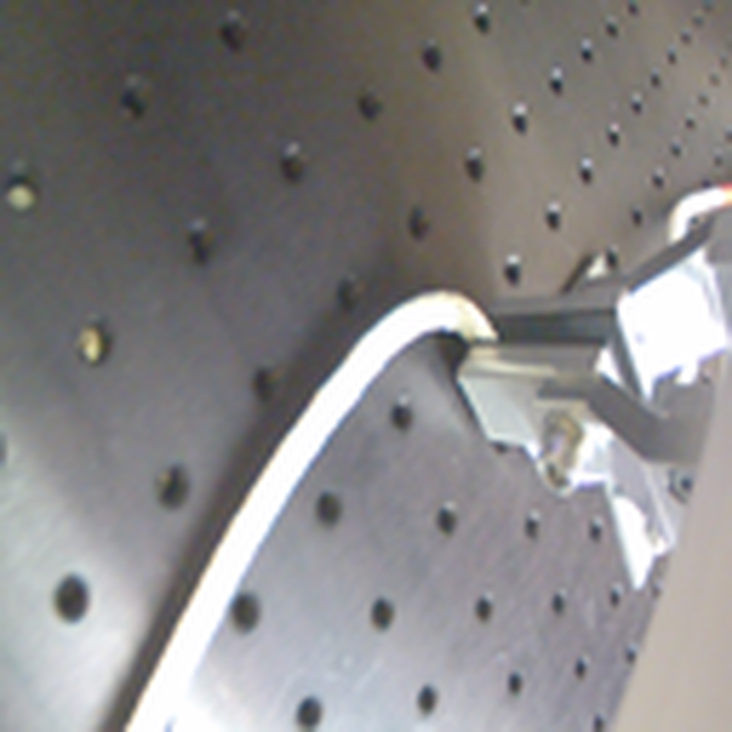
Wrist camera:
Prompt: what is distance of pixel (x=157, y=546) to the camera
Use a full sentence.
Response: Relative to the camera, pixel (x=157, y=546) sits at a depth of 0.104 meters.

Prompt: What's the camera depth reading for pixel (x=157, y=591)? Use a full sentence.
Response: The distance between the camera and pixel (x=157, y=591) comes out to 0.103 meters.

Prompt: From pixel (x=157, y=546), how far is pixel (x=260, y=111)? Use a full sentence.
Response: Taking depth into account, pixel (x=157, y=546) and pixel (x=260, y=111) are 0.067 meters apart.

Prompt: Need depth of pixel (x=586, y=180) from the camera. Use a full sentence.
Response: The depth of pixel (x=586, y=180) is 0.188 meters.

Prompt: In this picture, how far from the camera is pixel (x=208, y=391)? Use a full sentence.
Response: The camera is separated from pixel (x=208, y=391) by 0.111 meters.

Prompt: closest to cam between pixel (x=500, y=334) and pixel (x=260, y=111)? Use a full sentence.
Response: Pixel (x=500, y=334) and pixel (x=260, y=111) differ in depth, and the closer of them is pixel (x=260, y=111).

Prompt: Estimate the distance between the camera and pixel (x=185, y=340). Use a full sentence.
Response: As far as I can tell, pixel (x=185, y=340) is 0.108 meters from the camera.

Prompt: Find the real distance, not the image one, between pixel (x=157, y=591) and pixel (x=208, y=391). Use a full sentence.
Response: The 3D distance between pixel (x=157, y=591) and pixel (x=208, y=391) comes to 0.030 meters.

